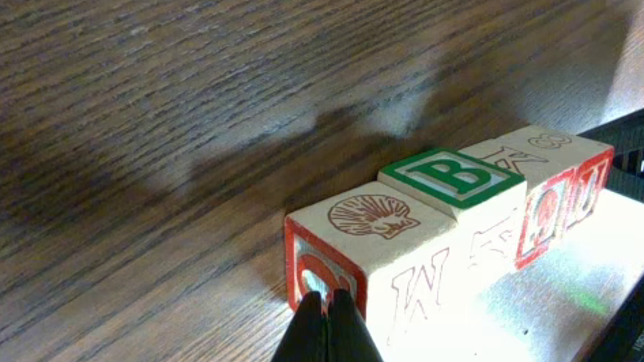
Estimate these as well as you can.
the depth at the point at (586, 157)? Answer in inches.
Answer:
5.5
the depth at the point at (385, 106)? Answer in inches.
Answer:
4.7
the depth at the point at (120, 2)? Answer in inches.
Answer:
2.8
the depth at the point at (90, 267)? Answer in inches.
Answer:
3.4
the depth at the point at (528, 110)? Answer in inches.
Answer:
6.7
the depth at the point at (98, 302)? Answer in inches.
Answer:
3.5
